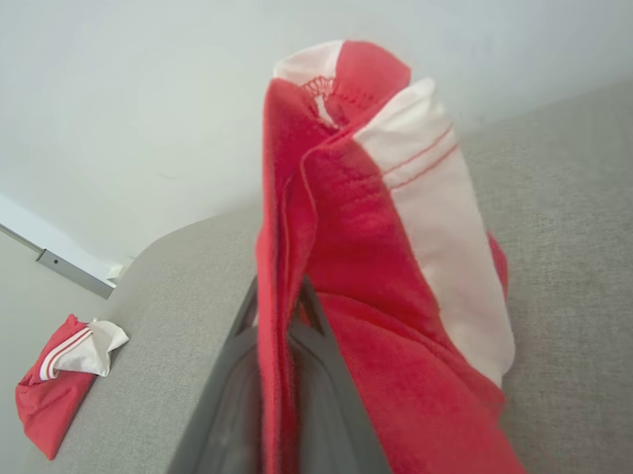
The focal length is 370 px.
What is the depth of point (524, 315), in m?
0.192
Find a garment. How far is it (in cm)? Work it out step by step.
Location: (53, 385)
Endpoints: (36, 362), (85, 394)
Apparent size = sqrt((85 - 36)^2 + (394 - 362)^2) = 59 px
Actual size: about 6.5 cm
Depth = focal length * actual size / apparent size = 370 * 6.5 / 59 = 40.8 cm
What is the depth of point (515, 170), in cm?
25.6
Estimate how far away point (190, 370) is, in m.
0.340
